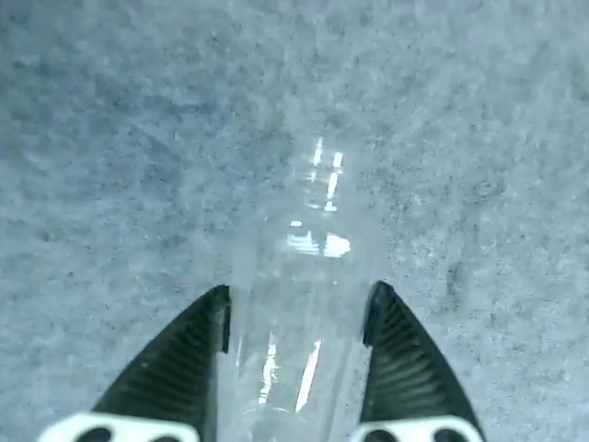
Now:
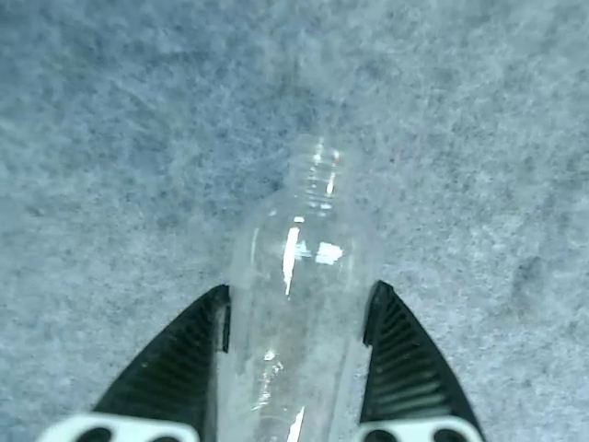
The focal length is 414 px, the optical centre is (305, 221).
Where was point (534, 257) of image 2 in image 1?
[458, 261]
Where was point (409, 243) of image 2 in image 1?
[367, 254]
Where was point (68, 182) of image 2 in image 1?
[81, 209]
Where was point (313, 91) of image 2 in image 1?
[292, 135]
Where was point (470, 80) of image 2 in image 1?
[401, 131]
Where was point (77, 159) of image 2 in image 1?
[93, 188]
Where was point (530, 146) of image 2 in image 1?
[446, 177]
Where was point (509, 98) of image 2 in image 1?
[427, 143]
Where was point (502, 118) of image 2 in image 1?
[425, 157]
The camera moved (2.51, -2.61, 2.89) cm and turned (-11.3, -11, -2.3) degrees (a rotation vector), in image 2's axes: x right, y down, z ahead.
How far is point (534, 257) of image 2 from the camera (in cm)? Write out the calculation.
Match in image 1: (458, 261)
Lens distortion: small
With the camera's turn undone = (458, 261) rotated by (11.3, 11, 2.3) degrees = (556, 187)
Parallax in y = 187 - 257 = -70 px
Pixels from centre = 187 - 221 = -34 px
Depth = (focal length × move down - pixels from centre × move ahead) / parallax = (414 × (-2.61) - (-34) × 2.89) / (-70) = (-1080.54 - (-98.26)) / (-70) = -982.28 / (-70) = 14.0 cm
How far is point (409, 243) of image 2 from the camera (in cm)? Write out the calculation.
Match in image 1: (367, 254)
Lens distortion: small
With the camera's turn undone = (367, 254) rotated by (11.3, 11, 2.3) degrees = (453, 176)
Parallax in y = 176 - 243 = -67 px
Pixels from centre = 176 - 221 = -45 px
Depth = (focal length × move down - pixels from centre × move ahead) / parallax = (414 × (-2.61) - (-45) × 2.89) / (-67) = (-1080.54 - (-130.05)) / (-67) = -950.49 / (-67) = 14.2 cm
